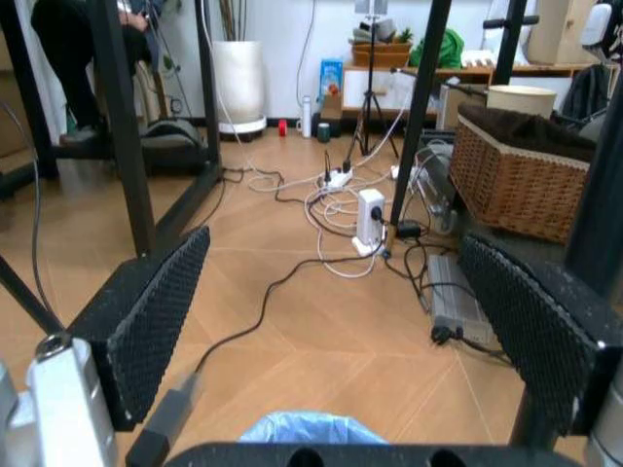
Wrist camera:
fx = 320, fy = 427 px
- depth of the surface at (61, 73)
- roughly 56.9 inches
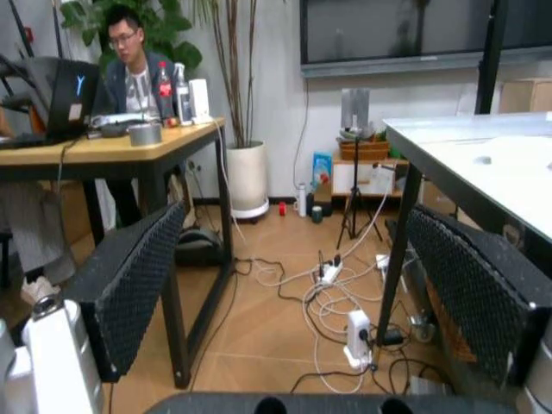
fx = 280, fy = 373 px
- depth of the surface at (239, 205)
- roughly 91.9 inches
